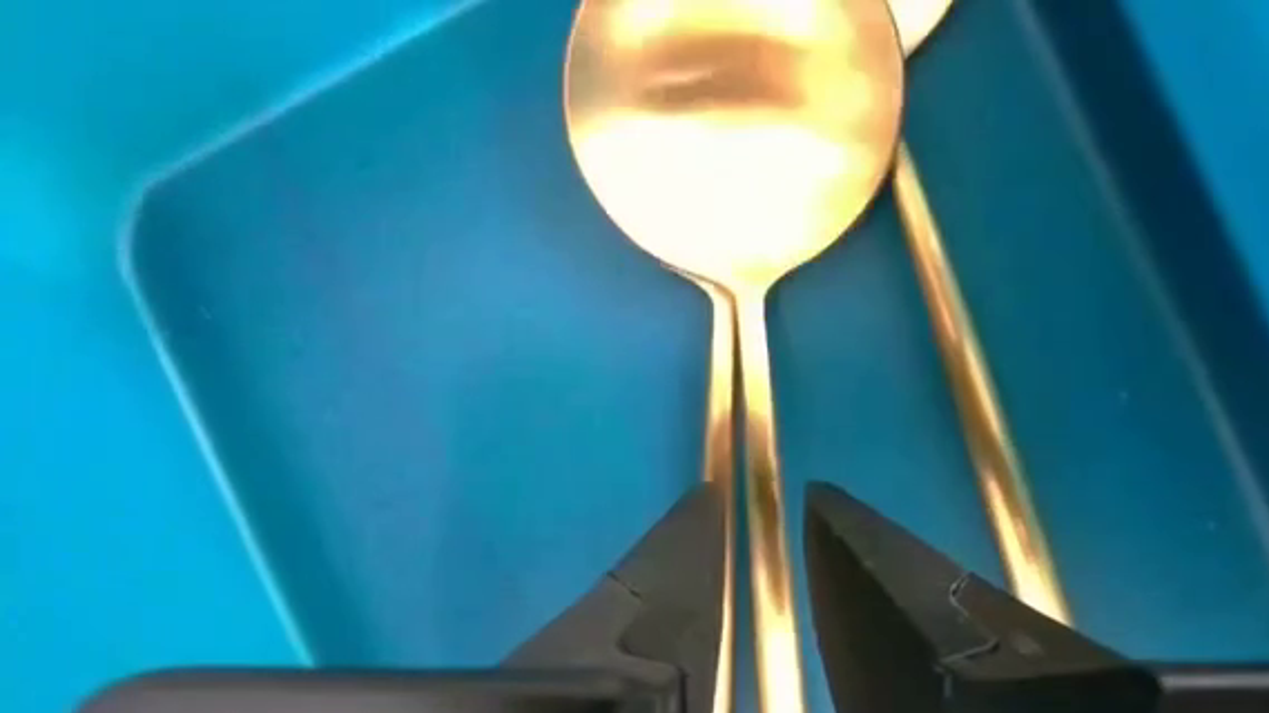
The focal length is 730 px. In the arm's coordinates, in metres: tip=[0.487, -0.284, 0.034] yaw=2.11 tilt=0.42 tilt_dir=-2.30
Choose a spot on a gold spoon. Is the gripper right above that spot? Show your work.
Gold spoon: at (730, 92)
Going straight down, the gripper lands at: (781, 506)
Gap right in the image ≈ -0.006 m
Gap up in the image ≈ 0.066 m
Image right, in the arm's axes = (cos(yaw), sin(yaw)) = (cos(2.11), sin(2.11)) = (-0.513, 0.858)
Image up, in the arm's axes = (-sin(yaw), cos(yaw)) = (-0.858, -0.513)
Move = gap right × image right + gap up × image up = -0.006 × (-0.513, 0.858) + 0.066 × (-0.858, -0.513) = (-0.054, -0.039) m
Target = tip + move = (0.487, -0.284) + (-0.054, -0.039) = (0.433, -0.323) m
Length of the move = √((-0.054)² + (-0.039)²) = 0.067 m
Lined up (within 0.02 m)? 0.067 ≥ 0.02, so no
